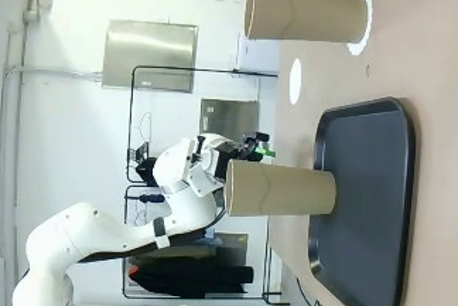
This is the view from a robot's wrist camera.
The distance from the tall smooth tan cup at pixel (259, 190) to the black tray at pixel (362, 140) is 164 mm.
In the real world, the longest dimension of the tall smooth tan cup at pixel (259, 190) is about 162 mm.
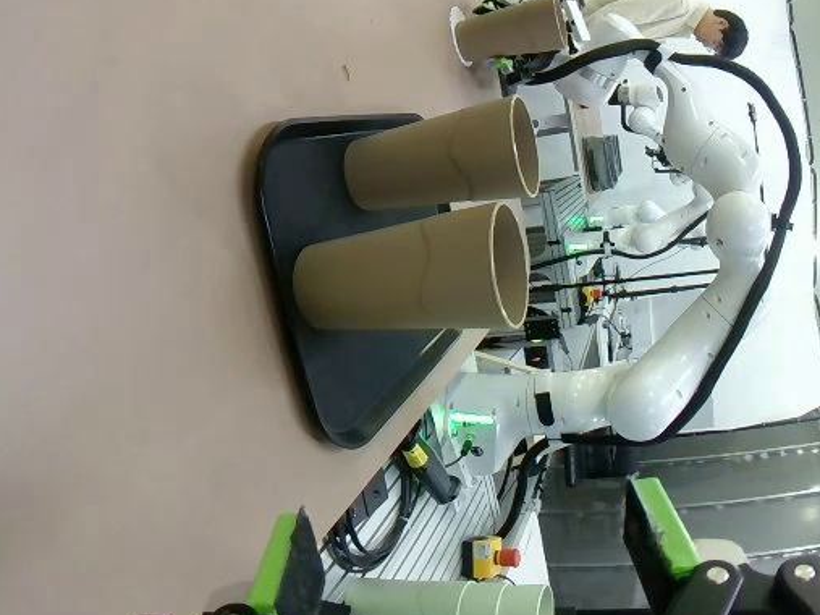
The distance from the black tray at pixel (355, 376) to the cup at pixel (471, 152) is 209 mm.
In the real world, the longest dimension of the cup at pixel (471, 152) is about 168 mm.
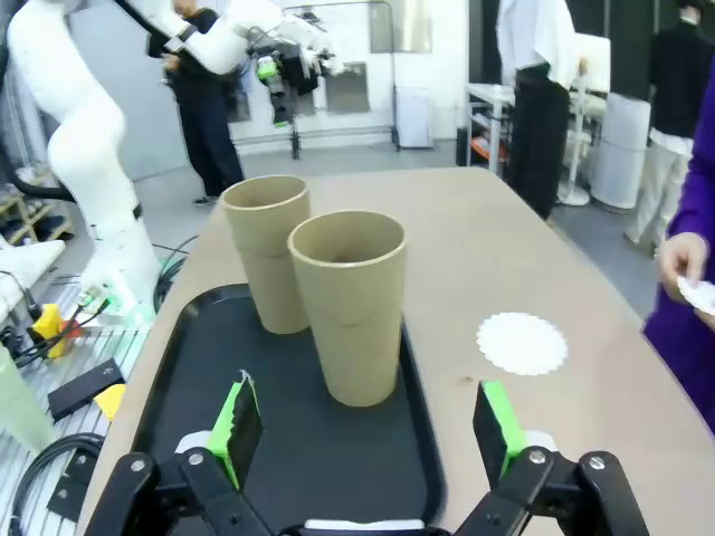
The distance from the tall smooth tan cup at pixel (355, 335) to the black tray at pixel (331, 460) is 107 mm.
